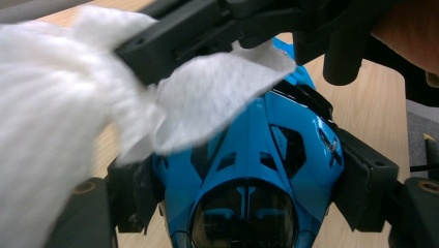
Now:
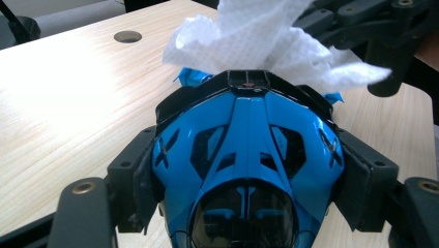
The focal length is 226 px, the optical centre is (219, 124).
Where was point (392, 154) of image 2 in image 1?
[366, 139]
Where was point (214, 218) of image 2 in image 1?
moved
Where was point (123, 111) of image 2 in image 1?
hidden
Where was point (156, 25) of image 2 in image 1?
hidden
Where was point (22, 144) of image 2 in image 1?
out of view
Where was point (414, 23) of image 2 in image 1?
moved
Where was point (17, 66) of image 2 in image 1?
out of view
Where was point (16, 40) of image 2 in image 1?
out of view
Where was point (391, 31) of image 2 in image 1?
moved
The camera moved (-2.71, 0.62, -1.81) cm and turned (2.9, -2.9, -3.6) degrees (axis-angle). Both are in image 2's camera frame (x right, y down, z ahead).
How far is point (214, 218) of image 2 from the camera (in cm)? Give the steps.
Same point in image 1: it moved, so can't triangulate
Depth ≈ 7.0 cm
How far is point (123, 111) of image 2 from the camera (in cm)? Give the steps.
Same point in image 1: hidden, so can't triangulate
Depth ≈ 28.5 cm
